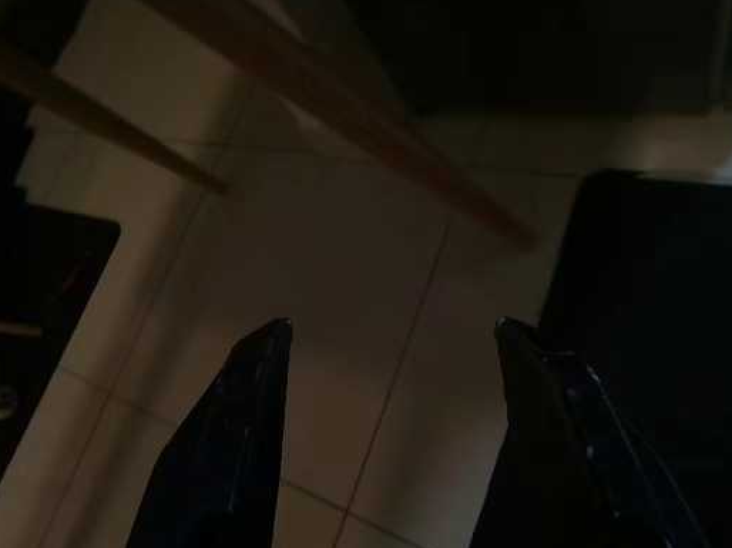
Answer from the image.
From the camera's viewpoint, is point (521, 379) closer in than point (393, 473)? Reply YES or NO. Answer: YES.
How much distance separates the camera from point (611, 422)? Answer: ~7.6 centimeters.
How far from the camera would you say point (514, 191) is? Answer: ~92.2 centimeters.
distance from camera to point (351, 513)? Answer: ~84.2 centimeters.
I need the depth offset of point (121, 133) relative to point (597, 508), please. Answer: ~86.5 centimeters.
